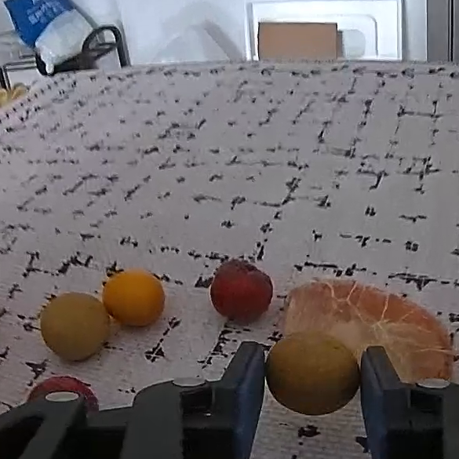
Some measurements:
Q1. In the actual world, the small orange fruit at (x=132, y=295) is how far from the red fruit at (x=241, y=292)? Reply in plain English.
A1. The real-world distance between the small orange fruit at (x=132, y=295) and the red fruit at (x=241, y=292) is approximately 0.044 meters.

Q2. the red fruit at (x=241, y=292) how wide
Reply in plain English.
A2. To fit around the red fruit at (x=241, y=292), the fingers should spread 0.024 meters.

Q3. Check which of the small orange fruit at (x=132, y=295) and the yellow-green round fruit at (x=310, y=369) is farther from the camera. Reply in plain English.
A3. Checking the small orange fruit at (x=132, y=295) against the yellow-green round fruit at (x=310, y=369), the farther from the camera turns out to be the small orange fruit.

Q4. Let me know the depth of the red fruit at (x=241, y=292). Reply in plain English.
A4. The camera sees the red fruit at (x=241, y=292) at a depth of 0.222 meters.

